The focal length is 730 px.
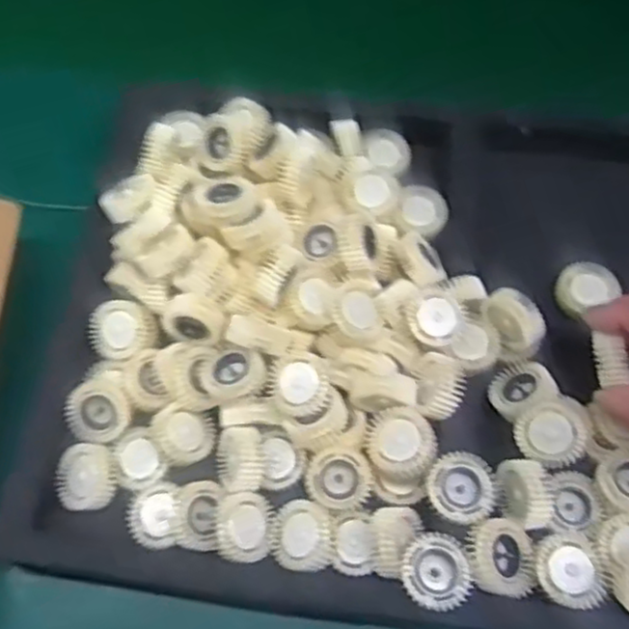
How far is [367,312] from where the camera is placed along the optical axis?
0.370 metres

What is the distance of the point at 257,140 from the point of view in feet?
1.322

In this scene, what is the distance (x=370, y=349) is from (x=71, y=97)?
11.54 inches

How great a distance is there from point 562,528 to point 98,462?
223 millimetres

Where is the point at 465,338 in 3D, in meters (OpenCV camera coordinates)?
(0.077, 0.012, 0.379)

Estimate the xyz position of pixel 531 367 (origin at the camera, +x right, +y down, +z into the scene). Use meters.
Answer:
(0.108, 0.026, 0.373)

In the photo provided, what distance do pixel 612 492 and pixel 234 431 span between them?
178 millimetres

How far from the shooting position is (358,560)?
0.347 metres

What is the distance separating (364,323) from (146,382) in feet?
0.375

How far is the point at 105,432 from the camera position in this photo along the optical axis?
1.183ft

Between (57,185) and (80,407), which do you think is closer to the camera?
(80,407)

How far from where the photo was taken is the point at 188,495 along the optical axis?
353 mm

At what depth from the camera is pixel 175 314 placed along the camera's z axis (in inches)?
14.62

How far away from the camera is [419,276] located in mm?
380

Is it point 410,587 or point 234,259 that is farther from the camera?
point 234,259

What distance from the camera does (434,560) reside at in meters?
0.334

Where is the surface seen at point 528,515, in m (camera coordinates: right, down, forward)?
(0.097, 0.091, 0.343)

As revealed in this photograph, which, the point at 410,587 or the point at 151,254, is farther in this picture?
the point at 151,254

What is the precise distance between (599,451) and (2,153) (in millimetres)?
423

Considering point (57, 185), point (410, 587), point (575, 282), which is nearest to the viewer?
point (410, 587)

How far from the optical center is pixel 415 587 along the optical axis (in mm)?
322

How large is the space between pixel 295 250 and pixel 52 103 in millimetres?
247

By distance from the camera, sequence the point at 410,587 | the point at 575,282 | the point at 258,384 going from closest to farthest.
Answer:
the point at 410,587, the point at 258,384, the point at 575,282
